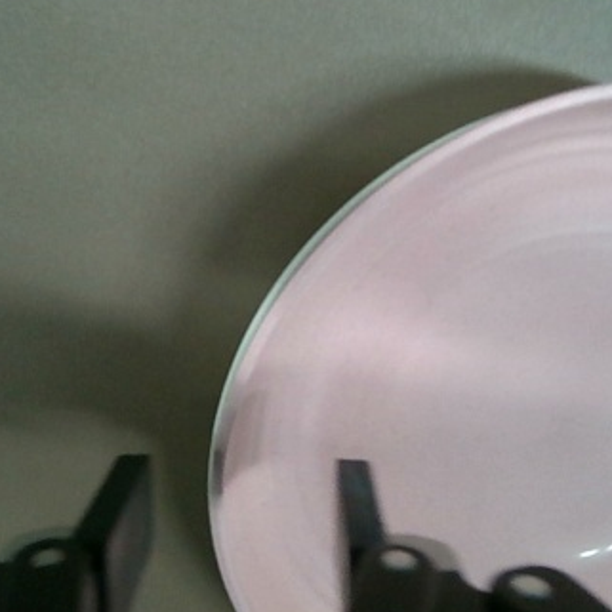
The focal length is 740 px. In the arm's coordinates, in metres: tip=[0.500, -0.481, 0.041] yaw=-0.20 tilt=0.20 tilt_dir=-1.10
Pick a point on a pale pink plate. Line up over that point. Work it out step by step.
Pale pink plate: at (593, 332)
Where the gripper would land: (237, 486)
Error right in the image ≈ 0.095 m
Error up in the image ≈ 0.029 m
Image right, in the arm's axes = (cos(yaw), sin(yaw)) = (cos(-0.20), sin(-0.20)) = (0.980, -0.199)
Image up, in the arm's axes = (-sin(yaw), cos(yaw)) = (0.199, 0.980)
Move = error right × image right + error up × image up = 0.095 × (0.980, -0.199) + 0.029 × (0.199, 0.980) = (0.099, 0.010) m
Goal = tip + move = (0.500, -0.481) + (0.099, 0.010) = (0.599, -0.471) m
Length of the move = √(0.099² + 0.010²) = 0.100 m
Lined up already (within 0.02 m)? 0.100 ≥ 0.02, so no
